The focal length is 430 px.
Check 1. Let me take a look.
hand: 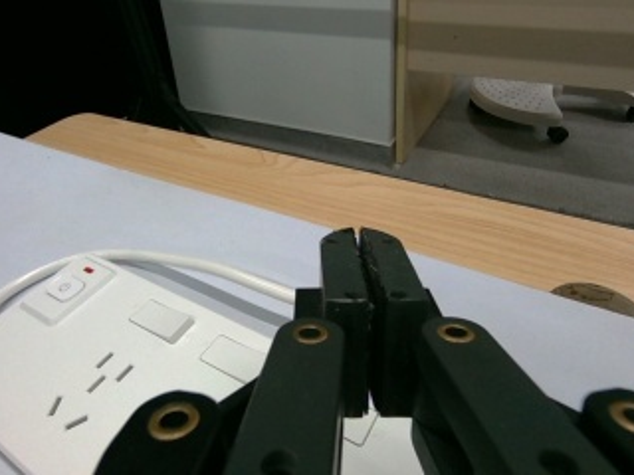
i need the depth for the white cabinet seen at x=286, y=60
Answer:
1.42 m
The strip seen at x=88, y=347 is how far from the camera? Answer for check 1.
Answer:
0.18 m
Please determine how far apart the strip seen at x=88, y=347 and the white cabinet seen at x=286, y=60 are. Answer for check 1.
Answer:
1.39 m
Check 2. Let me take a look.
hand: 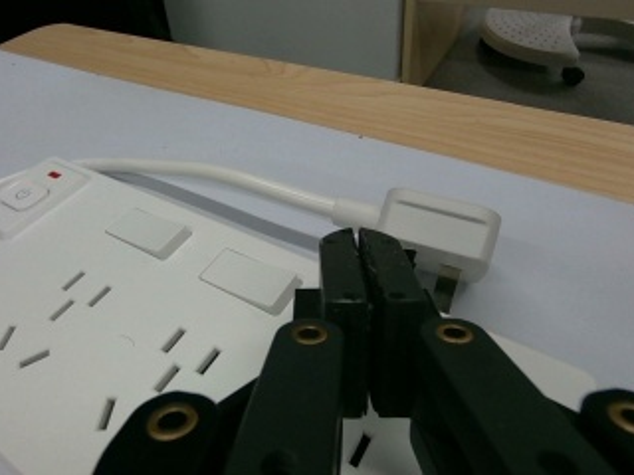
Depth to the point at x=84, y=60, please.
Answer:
0.37 m
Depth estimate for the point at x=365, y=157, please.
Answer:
0.21 m
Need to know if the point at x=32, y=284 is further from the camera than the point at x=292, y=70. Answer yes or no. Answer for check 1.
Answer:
no
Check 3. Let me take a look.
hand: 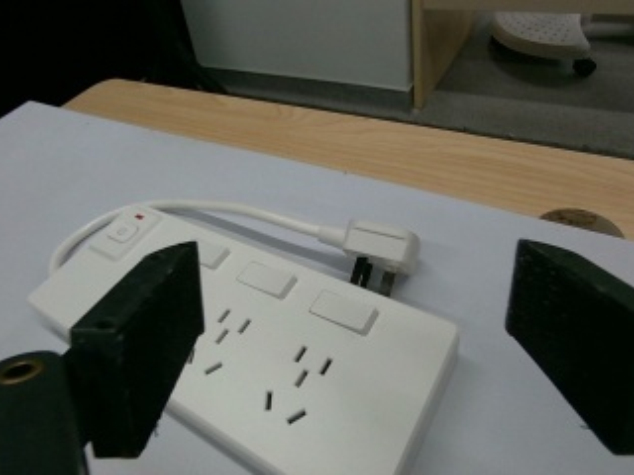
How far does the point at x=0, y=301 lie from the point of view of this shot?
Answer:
0.27 m
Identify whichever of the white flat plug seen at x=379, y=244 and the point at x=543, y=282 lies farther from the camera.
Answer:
the white flat plug seen at x=379, y=244
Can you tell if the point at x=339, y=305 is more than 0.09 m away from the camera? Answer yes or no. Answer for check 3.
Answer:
yes
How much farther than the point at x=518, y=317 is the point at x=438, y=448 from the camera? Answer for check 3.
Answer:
0.08 m
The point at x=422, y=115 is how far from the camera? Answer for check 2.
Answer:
0.27 m
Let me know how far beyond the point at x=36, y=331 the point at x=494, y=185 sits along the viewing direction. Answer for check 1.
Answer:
1.15 m
